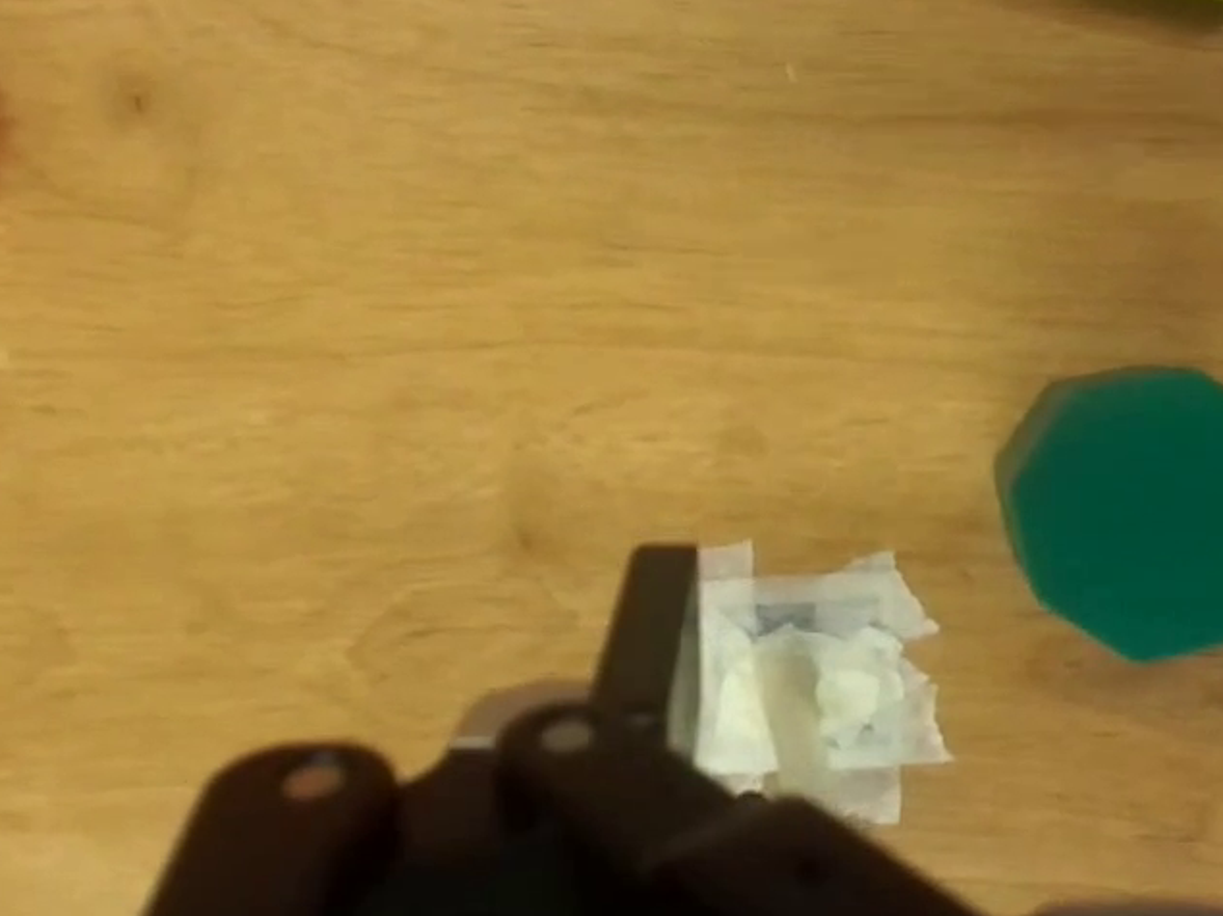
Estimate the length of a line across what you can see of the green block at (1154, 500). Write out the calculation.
Real span ≈ 3.8 cm
Edge pixels: (1126, 369), (1187, 656)
Span in pixels = √((1187 - 1126)² + (656 - 369)²) = 293 px
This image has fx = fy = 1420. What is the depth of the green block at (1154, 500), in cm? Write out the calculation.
Depth = focal length · real span / span in pixels = 1420 · 3.8 / 293 = 18.4 cm
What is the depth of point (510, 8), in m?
0.220
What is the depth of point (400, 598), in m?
0.227
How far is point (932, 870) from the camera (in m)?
0.227
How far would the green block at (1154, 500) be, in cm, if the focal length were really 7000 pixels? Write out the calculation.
Depth = focal length · real span / span in pixels = 7000 · 3.8 / 293 = 90.8 cm
